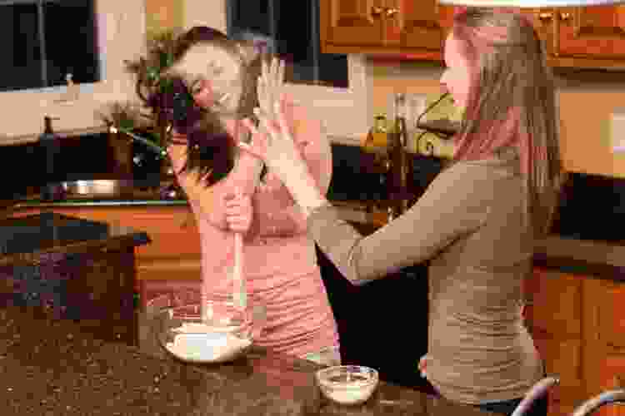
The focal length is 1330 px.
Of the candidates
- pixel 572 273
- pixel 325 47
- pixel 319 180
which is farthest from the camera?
pixel 325 47

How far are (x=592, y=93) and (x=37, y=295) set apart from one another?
2.20m

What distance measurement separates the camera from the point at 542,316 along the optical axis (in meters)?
4.06

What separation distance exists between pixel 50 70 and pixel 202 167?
9.63 feet

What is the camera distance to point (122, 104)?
237 inches

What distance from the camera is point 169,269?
509 centimetres

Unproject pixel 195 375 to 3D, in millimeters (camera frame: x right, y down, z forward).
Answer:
(-217, 311, 2467)

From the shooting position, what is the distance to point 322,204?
2.53 metres

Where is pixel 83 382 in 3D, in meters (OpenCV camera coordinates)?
(-0.41, 0.31, 2.36)

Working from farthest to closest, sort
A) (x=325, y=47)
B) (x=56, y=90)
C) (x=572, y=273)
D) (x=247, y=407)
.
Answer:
(x=56, y=90), (x=325, y=47), (x=572, y=273), (x=247, y=407)

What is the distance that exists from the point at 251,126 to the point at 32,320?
0.62 m

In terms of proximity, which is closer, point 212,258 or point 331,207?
point 331,207

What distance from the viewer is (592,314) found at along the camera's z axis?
3.94m

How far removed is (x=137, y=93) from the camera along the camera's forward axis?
18.6 ft

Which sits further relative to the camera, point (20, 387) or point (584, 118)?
point (584, 118)

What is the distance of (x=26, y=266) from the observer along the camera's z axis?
9.86 ft

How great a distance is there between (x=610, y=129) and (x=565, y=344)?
32.4 inches

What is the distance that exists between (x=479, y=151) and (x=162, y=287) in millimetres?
2728

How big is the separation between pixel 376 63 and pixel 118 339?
95.1 inches

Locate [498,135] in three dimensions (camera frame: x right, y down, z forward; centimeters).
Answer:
(34, -13, 245)

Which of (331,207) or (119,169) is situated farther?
(119,169)

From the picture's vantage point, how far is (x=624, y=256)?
395cm

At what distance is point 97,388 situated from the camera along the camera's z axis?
7.63 ft
